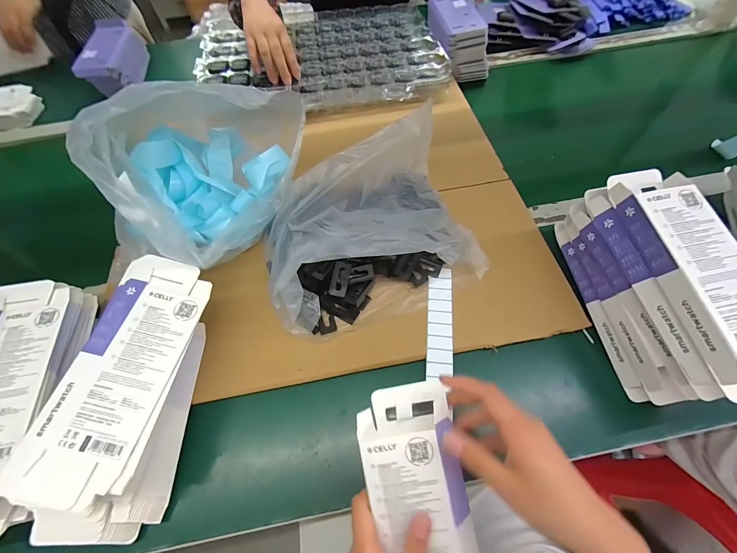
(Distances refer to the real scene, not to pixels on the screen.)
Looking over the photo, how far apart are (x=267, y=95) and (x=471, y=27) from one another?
1.705 feet

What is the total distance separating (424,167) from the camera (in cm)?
51.7

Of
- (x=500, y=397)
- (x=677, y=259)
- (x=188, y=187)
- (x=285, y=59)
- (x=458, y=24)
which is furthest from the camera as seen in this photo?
(x=458, y=24)

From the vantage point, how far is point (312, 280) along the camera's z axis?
42.3 cm

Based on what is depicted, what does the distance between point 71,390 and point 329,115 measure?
1.917 ft

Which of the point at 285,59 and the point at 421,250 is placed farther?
the point at 285,59

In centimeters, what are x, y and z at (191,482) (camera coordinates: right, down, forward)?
(-19.5, 22.7, 35.3)

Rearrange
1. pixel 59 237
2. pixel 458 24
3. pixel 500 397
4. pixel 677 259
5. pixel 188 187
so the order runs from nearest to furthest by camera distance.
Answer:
1. pixel 500 397
2. pixel 677 259
3. pixel 188 187
4. pixel 458 24
5. pixel 59 237

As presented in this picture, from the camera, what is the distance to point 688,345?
1.016 feet

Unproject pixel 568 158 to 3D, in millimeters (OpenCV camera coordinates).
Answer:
(748, -441, 1197)

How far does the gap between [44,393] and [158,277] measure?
0.503 feet

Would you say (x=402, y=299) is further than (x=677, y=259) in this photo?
Yes

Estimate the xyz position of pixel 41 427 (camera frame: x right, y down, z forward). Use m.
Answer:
(-0.302, 0.140, 0.296)

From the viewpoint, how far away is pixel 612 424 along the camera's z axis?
0.403 metres

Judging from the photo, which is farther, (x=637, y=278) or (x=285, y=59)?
(x=285, y=59)

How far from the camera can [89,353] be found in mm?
325

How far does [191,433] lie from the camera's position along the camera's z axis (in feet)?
1.221

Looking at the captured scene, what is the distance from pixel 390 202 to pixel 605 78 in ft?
3.469

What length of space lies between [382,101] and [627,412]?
0.645 meters

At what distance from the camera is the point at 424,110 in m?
0.451

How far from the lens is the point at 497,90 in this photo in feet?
4.303

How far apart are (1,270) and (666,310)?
133.4 cm

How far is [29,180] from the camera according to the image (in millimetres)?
971
